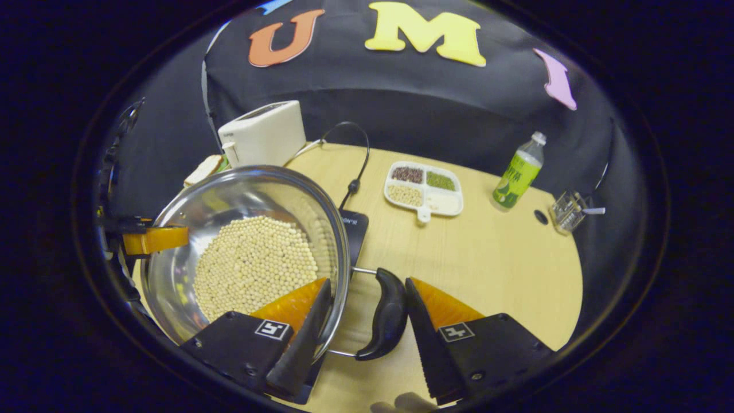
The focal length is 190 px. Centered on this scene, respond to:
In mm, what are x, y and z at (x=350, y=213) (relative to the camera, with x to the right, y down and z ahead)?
(-26, 3, 252)

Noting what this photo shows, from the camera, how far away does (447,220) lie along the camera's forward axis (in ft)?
1.041

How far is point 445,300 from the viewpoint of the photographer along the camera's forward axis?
10.0 centimetres

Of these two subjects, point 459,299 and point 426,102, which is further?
point 426,102

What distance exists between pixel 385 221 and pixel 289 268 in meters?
0.181

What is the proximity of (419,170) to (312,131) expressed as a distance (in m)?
0.422

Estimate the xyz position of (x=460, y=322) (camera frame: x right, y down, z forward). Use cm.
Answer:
(4.9, 6.8, 7.3)

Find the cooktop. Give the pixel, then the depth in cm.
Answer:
[352,233], 23.1 cm

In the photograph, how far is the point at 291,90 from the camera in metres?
0.457

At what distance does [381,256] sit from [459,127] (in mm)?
500

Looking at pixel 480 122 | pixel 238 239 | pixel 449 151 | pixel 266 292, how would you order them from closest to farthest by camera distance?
pixel 266 292 < pixel 238 239 < pixel 480 122 < pixel 449 151

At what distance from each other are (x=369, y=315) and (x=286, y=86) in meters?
0.730

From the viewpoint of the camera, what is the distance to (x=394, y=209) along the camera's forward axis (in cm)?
33.2

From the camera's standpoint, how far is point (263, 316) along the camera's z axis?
77 mm

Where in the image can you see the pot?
[172,286]

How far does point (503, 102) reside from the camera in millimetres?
353

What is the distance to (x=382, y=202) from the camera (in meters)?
0.344

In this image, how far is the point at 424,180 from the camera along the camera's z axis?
369mm

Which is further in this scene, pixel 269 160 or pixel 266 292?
pixel 269 160
